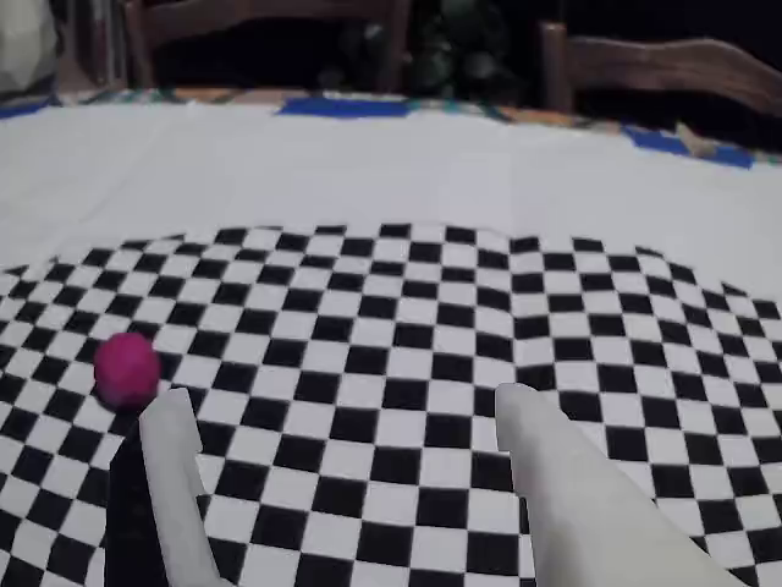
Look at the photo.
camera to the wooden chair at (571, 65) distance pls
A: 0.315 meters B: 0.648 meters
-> B: 0.648 meters
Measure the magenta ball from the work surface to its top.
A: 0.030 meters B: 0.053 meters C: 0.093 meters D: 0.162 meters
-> A: 0.030 meters
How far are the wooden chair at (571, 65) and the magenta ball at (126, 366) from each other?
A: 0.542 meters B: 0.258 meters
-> A: 0.542 meters
